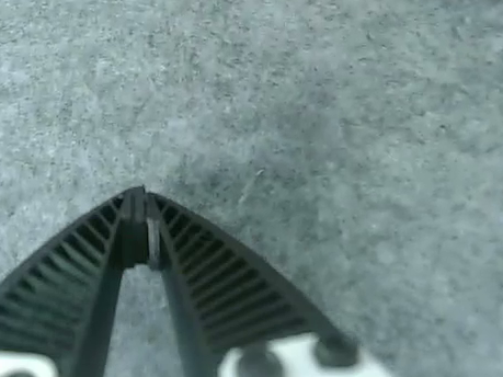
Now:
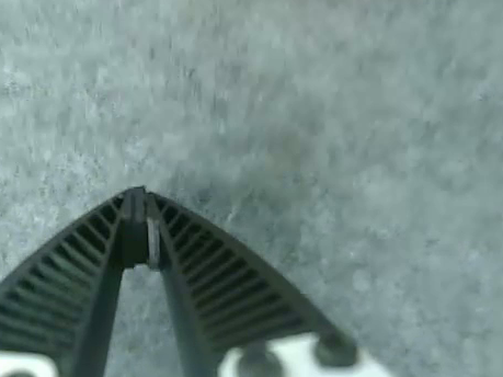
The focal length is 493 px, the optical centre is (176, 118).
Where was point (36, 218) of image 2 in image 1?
[45, 216]
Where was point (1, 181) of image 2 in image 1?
[7, 181]
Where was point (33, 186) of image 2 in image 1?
[39, 184]
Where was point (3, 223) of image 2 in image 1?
[12, 223]
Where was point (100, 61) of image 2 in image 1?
[98, 53]
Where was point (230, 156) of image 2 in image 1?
[239, 136]
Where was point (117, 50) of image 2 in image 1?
[115, 40]
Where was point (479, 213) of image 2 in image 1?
out of view
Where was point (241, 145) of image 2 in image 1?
[249, 124]
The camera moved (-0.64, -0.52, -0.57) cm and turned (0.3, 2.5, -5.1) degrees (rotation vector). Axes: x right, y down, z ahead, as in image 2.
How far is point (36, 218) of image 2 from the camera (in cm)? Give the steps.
Same point in image 1: (45, 216)
Lens distortion: small
Without the rotation = (45, 216) rotated by (-0.3, -2.5, 5.1) degrees = (13, 207)
Shift in x = 13 - 36 = -23 px
Pixels from centre = 13 - 176 = -163 px
Depth = (focal length * move right - pixels from centre * move ahead) / shift = (493 * (-0.64) - (-163) * (-0.57)) / (-23) = (-315.52 - 92.91) / (-23) = -408.43 / (-23) = 17.8 cm
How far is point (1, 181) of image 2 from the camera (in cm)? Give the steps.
Same point in image 1: (7, 181)
Lens distortion: small
Without the rotation = (7, 181) rotated by (-0.3, -2.5, 5.1) degrees = (-23, 168)
Shift in x = -23 - 1 = -24 px
Pixels from centre = -23 - 176 = -199 px
Depth = (focal length * move right - pixels from centre * move ahead) / shift = (493 * (-0.64) - (-199) * (-0.57)) / (-24) = (-315.52 - 113.43) / (-24) = -428.95 / (-24) = 17.9 cm
